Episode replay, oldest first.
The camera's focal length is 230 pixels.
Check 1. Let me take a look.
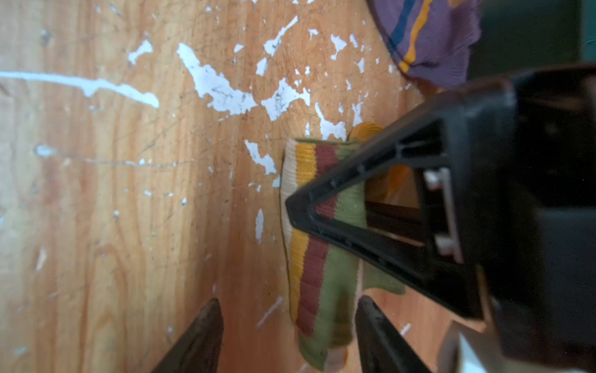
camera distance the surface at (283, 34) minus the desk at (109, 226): 1.4 inches
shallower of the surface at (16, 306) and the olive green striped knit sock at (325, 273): the surface at (16, 306)
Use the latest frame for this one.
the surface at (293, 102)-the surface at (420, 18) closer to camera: the surface at (293, 102)
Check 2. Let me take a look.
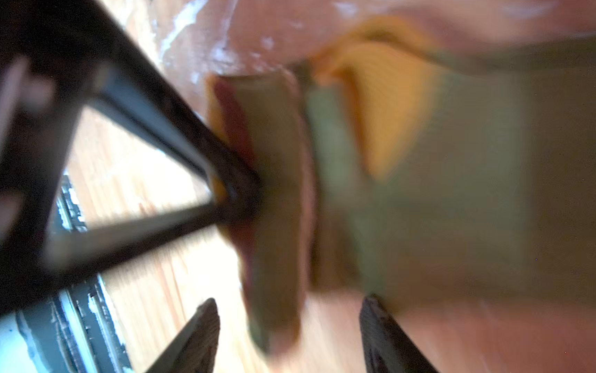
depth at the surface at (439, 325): 4.3 inches
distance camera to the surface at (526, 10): 3.1 inches
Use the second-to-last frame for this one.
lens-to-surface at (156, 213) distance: 3.7 inches
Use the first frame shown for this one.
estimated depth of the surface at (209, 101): 4.0 inches
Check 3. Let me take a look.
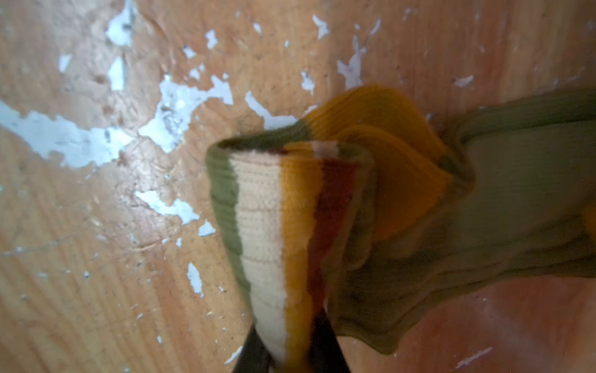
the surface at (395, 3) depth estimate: 3.0 inches
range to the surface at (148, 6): 2.5 inches
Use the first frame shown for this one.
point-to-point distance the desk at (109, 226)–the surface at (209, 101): 2.4 inches
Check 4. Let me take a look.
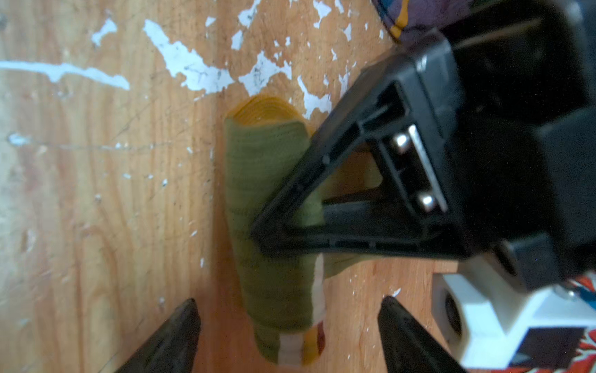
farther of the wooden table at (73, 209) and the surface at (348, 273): the surface at (348, 273)
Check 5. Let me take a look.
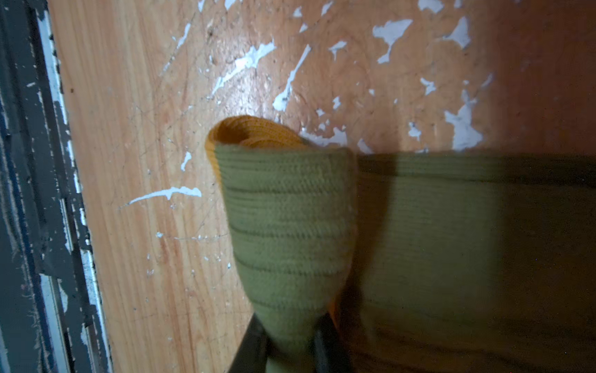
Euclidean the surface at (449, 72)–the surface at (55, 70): 8.6 inches
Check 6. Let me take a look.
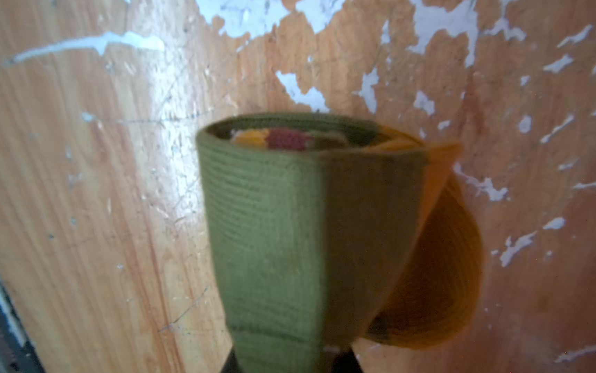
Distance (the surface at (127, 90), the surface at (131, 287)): 3.2 inches
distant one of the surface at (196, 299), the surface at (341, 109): the surface at (196, 299)
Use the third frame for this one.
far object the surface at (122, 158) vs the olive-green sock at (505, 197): the olive-green sock at (505, 197)
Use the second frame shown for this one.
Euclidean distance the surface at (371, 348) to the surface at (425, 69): 3.9 inches
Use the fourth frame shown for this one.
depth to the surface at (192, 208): 4.3 inches
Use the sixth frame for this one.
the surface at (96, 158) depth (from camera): 3.4 inches
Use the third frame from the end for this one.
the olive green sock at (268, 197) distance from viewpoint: 3.7 inches
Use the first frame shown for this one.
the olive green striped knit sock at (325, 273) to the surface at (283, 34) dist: 4.6 inches
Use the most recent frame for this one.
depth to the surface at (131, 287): 4.2 inches
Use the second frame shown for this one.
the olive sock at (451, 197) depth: 3.8 inches
